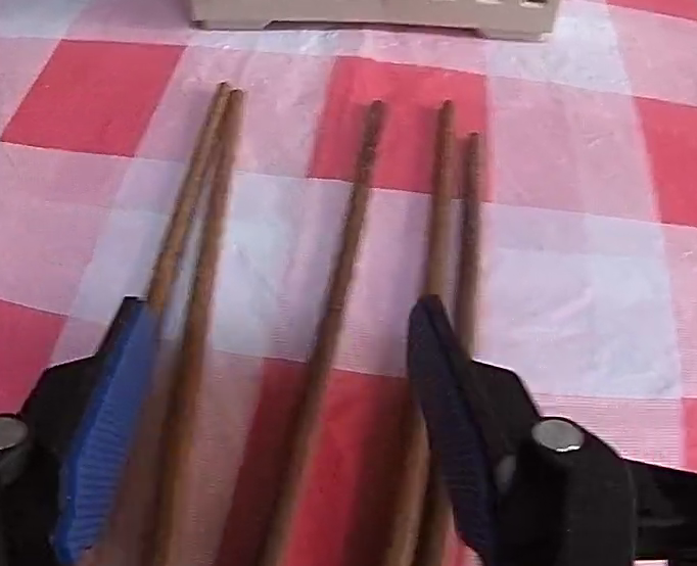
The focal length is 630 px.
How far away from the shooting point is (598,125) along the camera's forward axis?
203mm

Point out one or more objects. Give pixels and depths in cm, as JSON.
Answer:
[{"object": "loose chopsticks", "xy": [340, 279], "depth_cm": 17.0}]

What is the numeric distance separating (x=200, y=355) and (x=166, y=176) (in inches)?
2.48

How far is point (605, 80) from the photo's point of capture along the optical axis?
0.705 ft

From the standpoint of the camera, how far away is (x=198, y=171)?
0.612 feet

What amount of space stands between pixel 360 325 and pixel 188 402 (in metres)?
0.048

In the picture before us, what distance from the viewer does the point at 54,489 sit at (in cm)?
7.5

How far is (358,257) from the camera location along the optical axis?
175 millimetres

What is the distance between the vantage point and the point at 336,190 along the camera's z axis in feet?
0.612

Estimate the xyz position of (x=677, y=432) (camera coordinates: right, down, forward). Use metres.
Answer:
(0.088, 0.044, 0.151)

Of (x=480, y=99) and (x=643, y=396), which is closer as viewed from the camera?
(x=643, y=396)

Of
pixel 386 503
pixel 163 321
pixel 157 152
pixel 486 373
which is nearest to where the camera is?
pixel 486 373

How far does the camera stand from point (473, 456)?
0.086 m

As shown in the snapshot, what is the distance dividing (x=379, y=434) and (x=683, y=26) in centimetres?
21.8

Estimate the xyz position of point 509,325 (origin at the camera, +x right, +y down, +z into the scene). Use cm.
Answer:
(4.3, 1.2, 16.7)

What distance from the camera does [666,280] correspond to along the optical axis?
0.568 feet

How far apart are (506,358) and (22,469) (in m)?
0.121

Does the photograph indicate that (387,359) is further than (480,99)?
No
